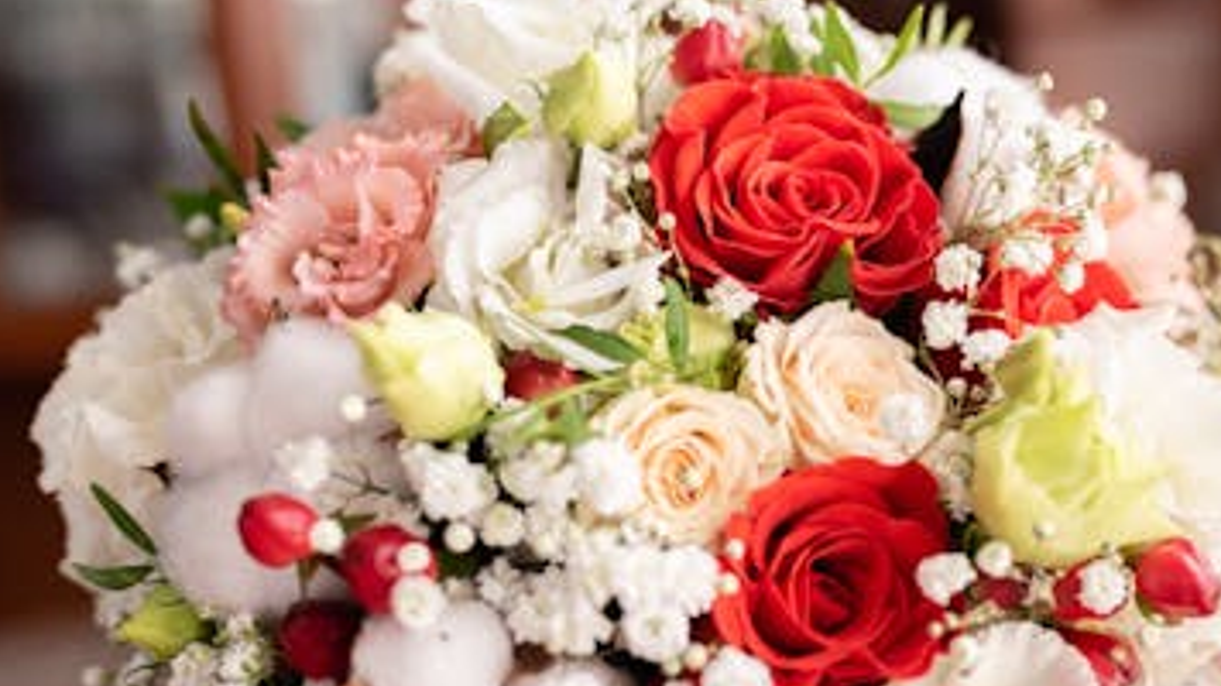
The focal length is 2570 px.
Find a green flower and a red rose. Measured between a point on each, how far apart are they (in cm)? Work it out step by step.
Green flower: pixel (1061, 468), depth ≈ 44.8 cm
Red rose: pixel (793, 190), depth ≈ 47.8 cm
Difference across the image ≈ 7.0 cm
Depth difference = 47.8 − 44.8 = 3.0 cm
Total distance = √(difference across the image² + depth difference²) = √(7.0² + 3.0²) = 7.6 cm
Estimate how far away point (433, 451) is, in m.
0.453
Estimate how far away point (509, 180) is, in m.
0.478
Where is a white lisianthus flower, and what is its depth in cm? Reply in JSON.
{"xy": [1195, 471], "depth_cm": 47.3}
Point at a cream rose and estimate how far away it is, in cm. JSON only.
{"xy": [842, 385], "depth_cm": 46.6}
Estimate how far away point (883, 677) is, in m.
0.461
